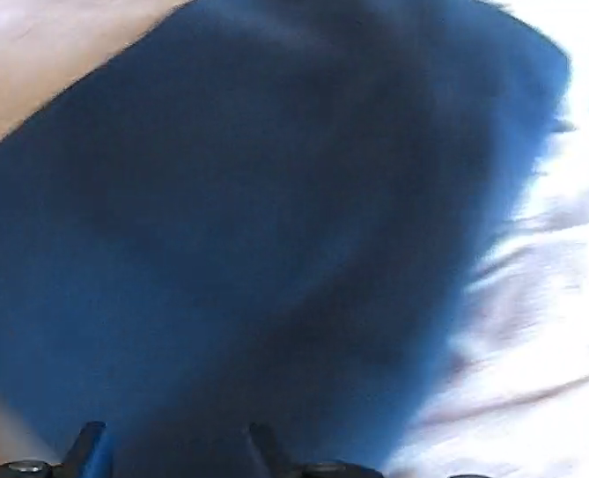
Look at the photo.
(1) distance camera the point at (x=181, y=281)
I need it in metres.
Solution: 0.237
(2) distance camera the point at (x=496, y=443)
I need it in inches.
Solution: 8.5
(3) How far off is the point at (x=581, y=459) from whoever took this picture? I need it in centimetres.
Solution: 21.8
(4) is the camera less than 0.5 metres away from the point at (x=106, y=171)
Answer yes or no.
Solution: yes
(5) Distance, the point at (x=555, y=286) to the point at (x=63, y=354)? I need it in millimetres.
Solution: 201
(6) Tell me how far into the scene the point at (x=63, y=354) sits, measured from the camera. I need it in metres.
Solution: 0.217
